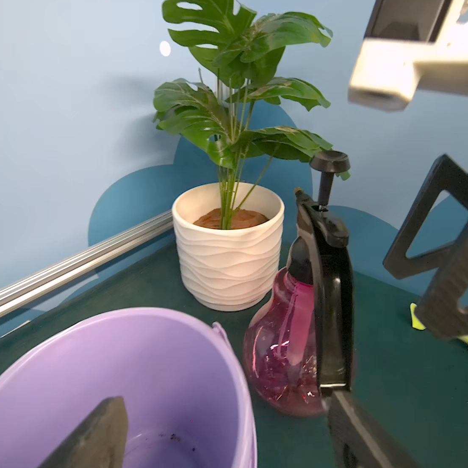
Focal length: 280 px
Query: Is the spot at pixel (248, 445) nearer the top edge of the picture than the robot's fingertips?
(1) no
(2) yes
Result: 1
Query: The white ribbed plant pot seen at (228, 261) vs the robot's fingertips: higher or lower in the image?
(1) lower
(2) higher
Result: 2
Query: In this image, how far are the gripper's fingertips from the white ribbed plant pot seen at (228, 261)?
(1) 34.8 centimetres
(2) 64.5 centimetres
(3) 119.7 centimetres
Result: 1
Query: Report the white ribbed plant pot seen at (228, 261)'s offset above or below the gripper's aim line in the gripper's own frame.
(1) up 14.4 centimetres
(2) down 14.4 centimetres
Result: 2
